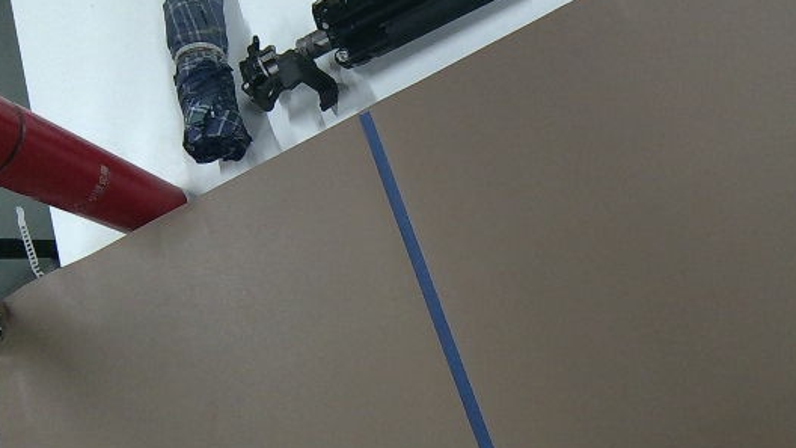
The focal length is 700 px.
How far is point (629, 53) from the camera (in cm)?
50.7
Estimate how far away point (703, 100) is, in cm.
48.6
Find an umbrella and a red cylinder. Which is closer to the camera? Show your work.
Umbrella: at (216, 133), depth: about 66.3 cm
Red cylinder: at (41, 162), depth: about 54.7 cm
Compare the depths: 54.7 < 66.3
Closer: red cylinder
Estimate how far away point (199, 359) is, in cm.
56.1
